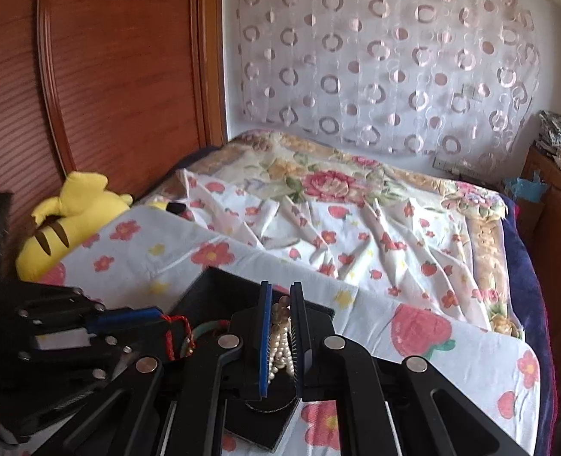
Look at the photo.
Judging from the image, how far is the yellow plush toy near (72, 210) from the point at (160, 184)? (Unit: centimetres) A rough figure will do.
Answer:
My estimate is 47 cm.
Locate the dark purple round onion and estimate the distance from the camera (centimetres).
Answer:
I can't tell, because I don't see any dark purple round onion.
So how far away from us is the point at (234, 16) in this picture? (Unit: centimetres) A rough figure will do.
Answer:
Close to 158 cm.
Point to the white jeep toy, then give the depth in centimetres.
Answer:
I don't see the white jeep toy anywhere in the frame.
